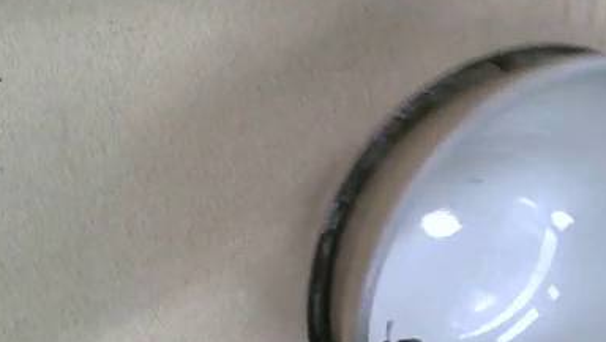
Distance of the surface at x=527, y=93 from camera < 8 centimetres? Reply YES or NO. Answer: NO
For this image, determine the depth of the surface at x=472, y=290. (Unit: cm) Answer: 18.1 centimetres
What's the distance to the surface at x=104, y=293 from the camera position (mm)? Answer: 190 millimetres
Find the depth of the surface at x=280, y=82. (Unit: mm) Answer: 194 millimetres
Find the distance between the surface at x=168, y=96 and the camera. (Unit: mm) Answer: 187 millimetres
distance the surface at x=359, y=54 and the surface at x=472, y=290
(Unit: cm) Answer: 7.5 centimetres
